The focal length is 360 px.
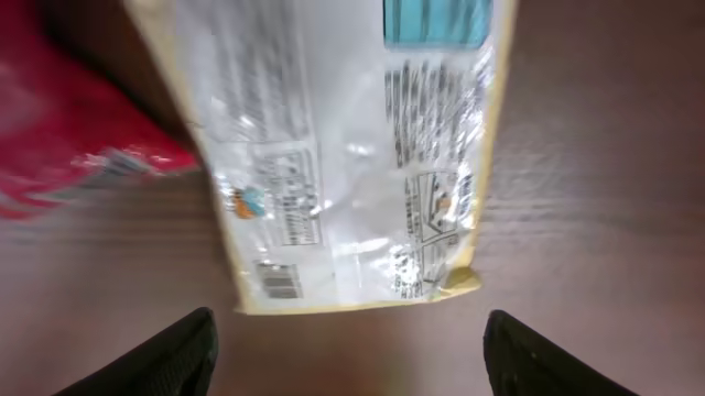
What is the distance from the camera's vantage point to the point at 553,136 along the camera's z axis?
17.3 centimetres

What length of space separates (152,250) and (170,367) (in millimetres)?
165

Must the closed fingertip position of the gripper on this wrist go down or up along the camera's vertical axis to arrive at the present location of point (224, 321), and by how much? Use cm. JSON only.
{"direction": "down", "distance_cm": 5.4}

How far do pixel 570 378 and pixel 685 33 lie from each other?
16.6 centimetres

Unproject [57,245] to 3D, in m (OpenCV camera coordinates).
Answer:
(-0.174, 0.029, 0.211)

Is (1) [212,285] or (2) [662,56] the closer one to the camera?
(2) [662,56]

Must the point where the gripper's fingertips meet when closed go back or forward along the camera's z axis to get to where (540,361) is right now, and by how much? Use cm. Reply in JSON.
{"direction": "back", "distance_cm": 2.6}

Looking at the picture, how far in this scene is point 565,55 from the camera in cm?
15.2

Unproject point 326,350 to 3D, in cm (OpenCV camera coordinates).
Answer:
(-1.7, 11.8, 27.4)

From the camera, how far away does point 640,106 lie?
165 millimetres

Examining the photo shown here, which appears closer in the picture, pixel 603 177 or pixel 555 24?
pixel 555 24

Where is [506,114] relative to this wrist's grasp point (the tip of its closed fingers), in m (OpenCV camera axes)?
(0.074, -0.073, 0.072)

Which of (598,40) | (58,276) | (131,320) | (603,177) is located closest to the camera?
(598,40)

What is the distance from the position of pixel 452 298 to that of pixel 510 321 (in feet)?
0.543

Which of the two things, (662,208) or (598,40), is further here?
(662,208)

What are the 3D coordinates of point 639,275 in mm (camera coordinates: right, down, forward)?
(188, 51, 230)

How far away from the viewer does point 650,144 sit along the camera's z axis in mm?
176

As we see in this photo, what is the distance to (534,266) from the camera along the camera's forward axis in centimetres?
22.4

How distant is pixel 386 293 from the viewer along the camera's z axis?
208 millimetres

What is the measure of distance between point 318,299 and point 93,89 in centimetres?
15.1

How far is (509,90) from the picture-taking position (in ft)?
0.525

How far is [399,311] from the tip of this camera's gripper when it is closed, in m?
0.164

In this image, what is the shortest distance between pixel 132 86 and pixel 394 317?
0.683ft

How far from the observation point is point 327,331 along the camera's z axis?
0.854ft

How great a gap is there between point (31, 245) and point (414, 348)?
26.3 cm

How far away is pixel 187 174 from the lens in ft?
0.603

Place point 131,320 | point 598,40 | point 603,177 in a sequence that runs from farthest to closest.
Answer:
1. point 131,320
2. point 603,177
3. point 598,40
